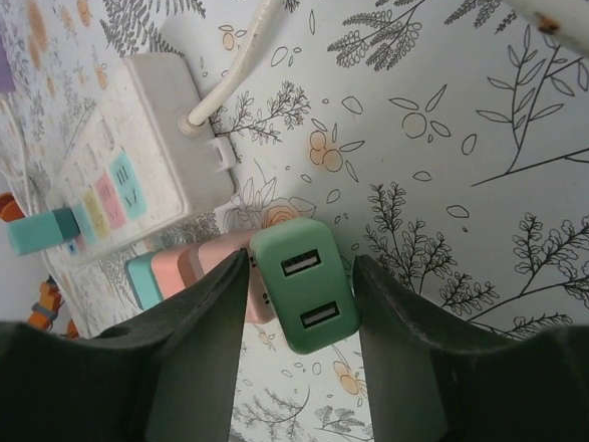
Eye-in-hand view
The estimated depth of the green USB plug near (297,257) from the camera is 135 mm.
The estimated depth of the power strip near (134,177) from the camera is 209 mm.
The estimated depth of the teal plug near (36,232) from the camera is 314 mm.
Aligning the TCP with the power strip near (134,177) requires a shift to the left.
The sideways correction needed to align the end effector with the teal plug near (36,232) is 214 mm to the left.
